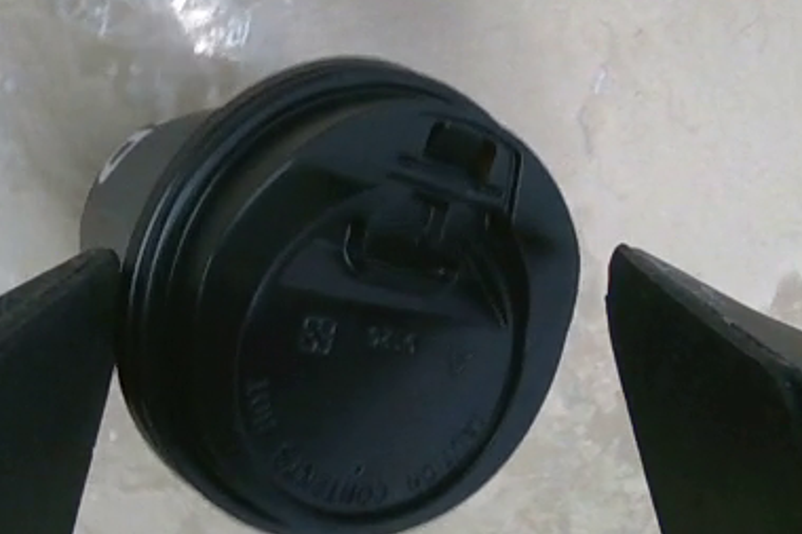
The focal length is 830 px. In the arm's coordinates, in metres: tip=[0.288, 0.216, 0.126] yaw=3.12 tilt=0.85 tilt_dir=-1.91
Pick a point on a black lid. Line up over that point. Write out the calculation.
Black lid: pixel (357, 264)
Going straight down, the gripper lands at: (363, 266)
Gap right in the image ≈ -0.005 m
Gap up in the image ≈ 0.003 m
Image right, in the arm's axes = (cos(yaw), sin(yaw)) = (cos(3.12), sin(3.12)) = (-1.000, 0.022)
Image up, in the arm's axes = (-sin(yaw), cos(yaw)) = (-0.022, -1.000)
Move = gap right * image right + gap up * image up = -0.005 * (-1.000, 0.022) + 0.003 * (-0.022, -1.000) = (0.005, -0.003) m
Target = tip + move = (0.288, 0.216) + (0.005, -0.003) = (0.293, 0.213) m
Distance to move = sqrt(0.005^2 + (-0.003)^2) = 0.006 m
Already lined up (within 0.02 m)? 0.006 < 0.02, so yes
